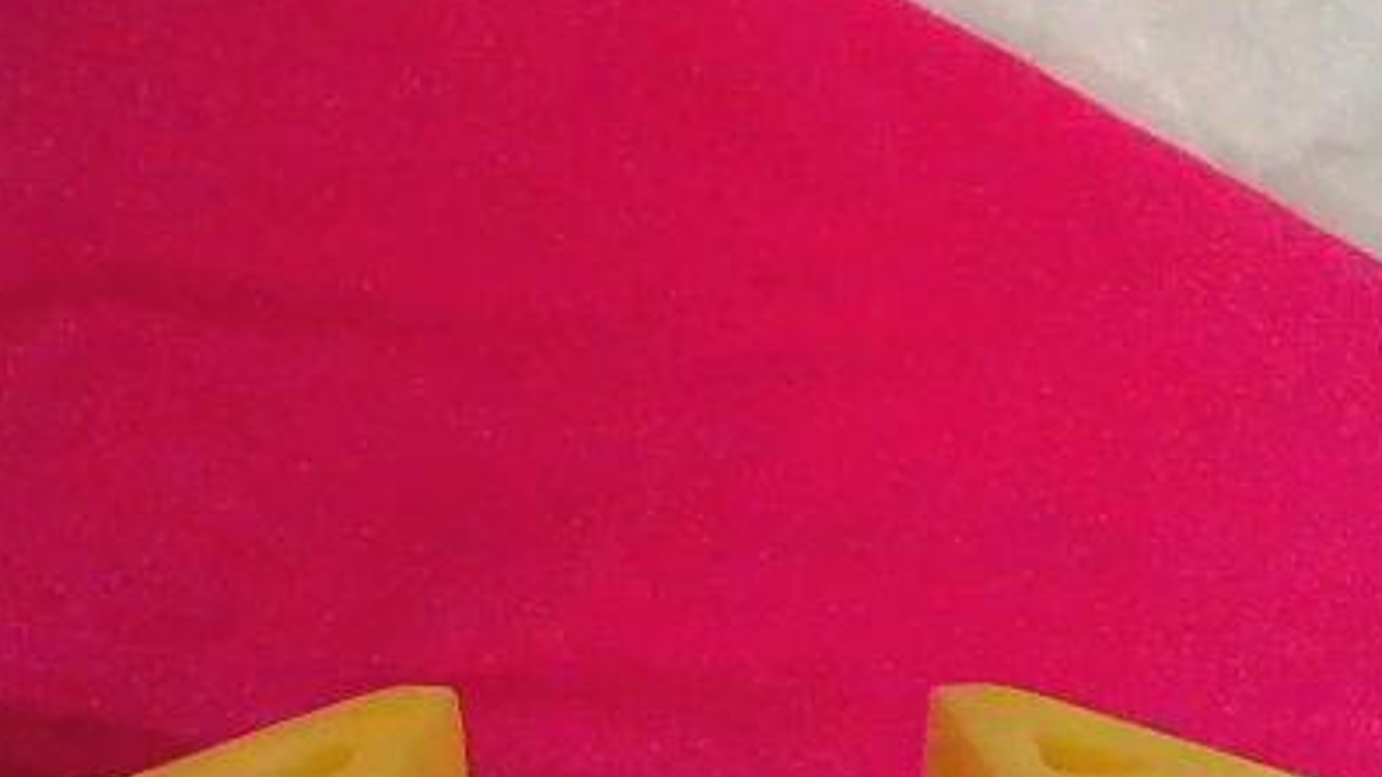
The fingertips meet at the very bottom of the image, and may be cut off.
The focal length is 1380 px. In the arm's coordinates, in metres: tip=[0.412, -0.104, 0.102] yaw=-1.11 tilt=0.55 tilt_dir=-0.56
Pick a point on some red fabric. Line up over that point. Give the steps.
Red fabric: pixel (460, 271)
Spot straight below the gripper: (390, 444)
Gap right in the picture ≈ 0.008 m
Gap up in the picture ≈ 0.019 m
Picture right, in the arm's axes = (cos(yaw), sin(yaw)) = (cos(-1.11), sin(-1.11)) = (0.445, -0.896)
Picture up, in the arm's axes = (-sin(yaw), cos(yaw)) = (0.896, 0.445)
Move = gap right × picture right + gap up × picture up = 0.008 × (0.445, -0.896) + 0.019 × (0.896, 0.445) = (0.021, 0.001) m
New position = tip + move = (0.412, -0.104) + (0.021, 0.001) = (0.433, -0.103) m
Distance to move = √(0.021² + 0.001²) = 0.021 m
Lined up before the move (within 0.02 m)? 0.021 ≥ 0.02, so no
